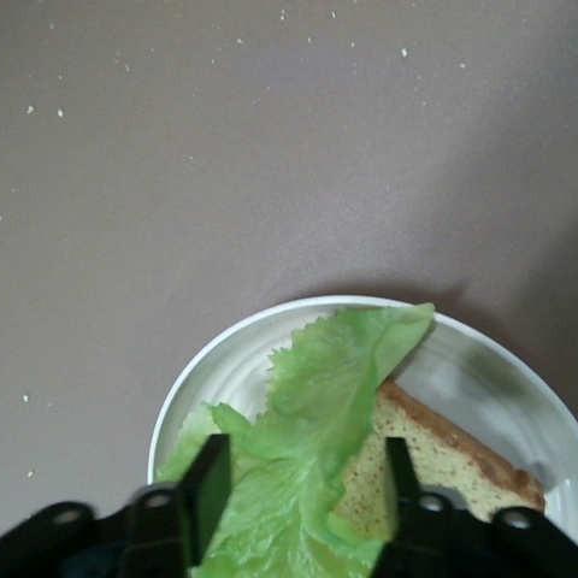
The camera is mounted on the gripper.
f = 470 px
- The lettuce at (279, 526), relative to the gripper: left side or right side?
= left
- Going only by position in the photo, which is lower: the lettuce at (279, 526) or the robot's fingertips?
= the lettuce at (279, 526)
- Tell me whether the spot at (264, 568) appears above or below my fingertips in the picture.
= below
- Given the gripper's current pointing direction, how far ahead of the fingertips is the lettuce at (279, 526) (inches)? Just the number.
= 0.5
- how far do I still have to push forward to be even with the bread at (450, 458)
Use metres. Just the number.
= 0.020
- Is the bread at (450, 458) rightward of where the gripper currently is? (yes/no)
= yes
